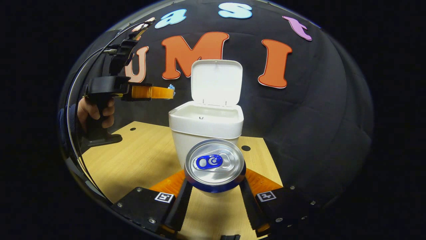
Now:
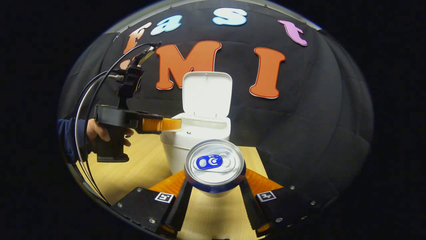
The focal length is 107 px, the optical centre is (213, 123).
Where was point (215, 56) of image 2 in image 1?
[223, 46]
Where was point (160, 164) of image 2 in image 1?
[165, 157]
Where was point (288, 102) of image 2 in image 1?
[295, 93]
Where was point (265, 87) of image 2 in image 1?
[273, 77]
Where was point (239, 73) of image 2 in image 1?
[247, 63]
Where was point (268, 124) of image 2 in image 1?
[276, 114]
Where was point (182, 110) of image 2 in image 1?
[191, 99]
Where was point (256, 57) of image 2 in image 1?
[264, 48]
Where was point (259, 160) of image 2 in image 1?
[267, 152]
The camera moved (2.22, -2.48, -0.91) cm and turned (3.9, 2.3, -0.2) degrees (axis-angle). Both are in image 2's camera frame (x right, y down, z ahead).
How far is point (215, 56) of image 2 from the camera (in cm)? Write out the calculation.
Same point in image 1: (223, 46)
Lens distortion: too large to triangulate
Estimated depth ~ 40.1 cm
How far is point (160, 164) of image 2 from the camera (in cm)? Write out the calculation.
Same point in image 1: (165, 157)
Lens distortion: too large to triangulate
Estimated depth ~ 45.3 cm
